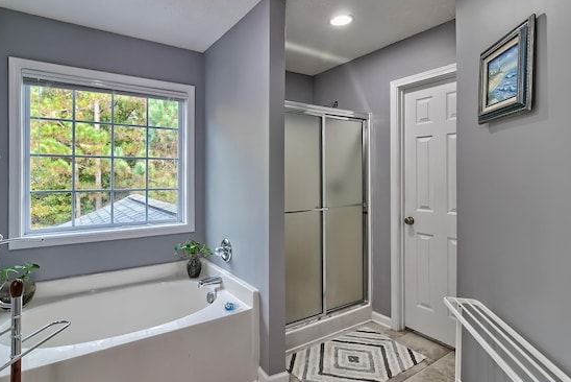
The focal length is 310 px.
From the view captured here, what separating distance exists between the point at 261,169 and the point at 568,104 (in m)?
1.43

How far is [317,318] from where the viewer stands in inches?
101

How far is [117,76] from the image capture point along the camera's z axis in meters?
2.37

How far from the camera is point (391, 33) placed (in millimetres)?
2511

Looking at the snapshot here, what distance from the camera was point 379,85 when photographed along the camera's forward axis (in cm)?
281

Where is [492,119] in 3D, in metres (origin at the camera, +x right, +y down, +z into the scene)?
(0.91, -0.31, 1.43)

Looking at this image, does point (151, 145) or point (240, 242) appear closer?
point (240, 242)

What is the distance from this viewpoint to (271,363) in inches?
76.1

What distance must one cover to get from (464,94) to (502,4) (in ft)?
1.37

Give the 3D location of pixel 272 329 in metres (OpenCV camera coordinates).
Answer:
(-0.09, 0.87, 1.95)

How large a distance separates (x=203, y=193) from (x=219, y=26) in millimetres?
1337

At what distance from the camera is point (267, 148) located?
194 centimetres

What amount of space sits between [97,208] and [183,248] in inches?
29.4

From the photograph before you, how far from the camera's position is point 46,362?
1398mm

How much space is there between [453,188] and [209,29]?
217cm

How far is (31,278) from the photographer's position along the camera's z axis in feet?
6.69

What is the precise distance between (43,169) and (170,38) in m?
1.38

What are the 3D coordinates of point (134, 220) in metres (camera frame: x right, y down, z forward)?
(-1.27, 0.25, 2.56)

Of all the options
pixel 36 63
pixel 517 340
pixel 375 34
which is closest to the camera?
pixel 517 340

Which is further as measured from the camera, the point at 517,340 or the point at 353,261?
the point at 353,261

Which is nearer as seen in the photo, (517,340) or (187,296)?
(517,340)

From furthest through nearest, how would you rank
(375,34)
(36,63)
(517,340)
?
(375,34) → (36,63) → (517,340)

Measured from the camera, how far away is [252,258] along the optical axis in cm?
209
